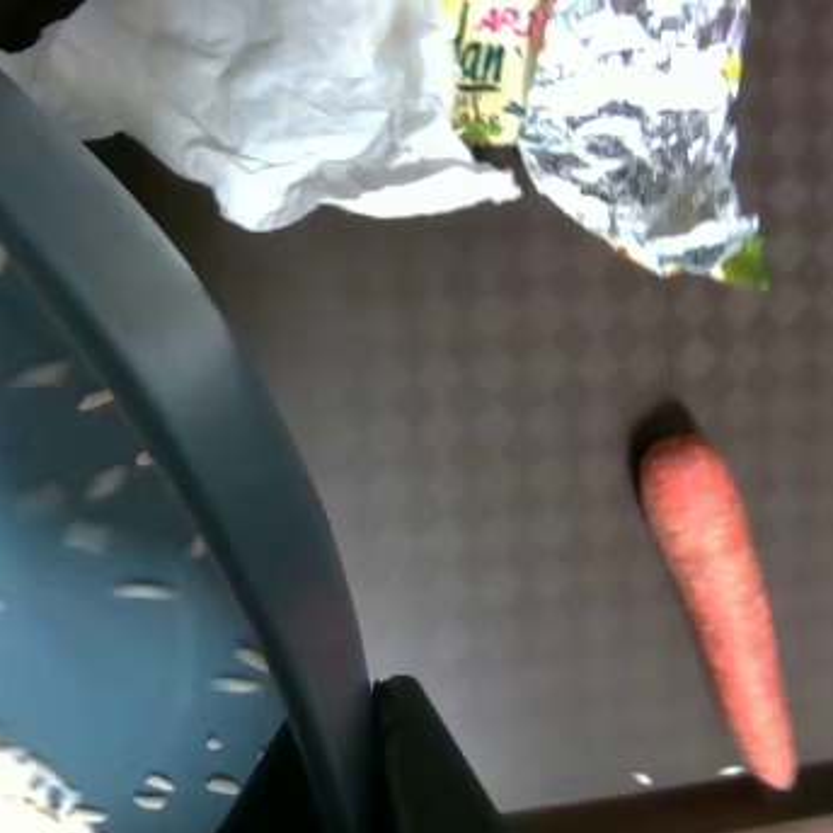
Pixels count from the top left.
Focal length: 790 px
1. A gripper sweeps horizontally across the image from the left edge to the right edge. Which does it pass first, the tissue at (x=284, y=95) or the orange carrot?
the tissue
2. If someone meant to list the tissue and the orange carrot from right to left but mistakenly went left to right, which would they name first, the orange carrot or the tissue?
the tissue
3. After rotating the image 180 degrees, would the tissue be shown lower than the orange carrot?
yes
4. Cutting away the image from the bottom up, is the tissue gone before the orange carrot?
no
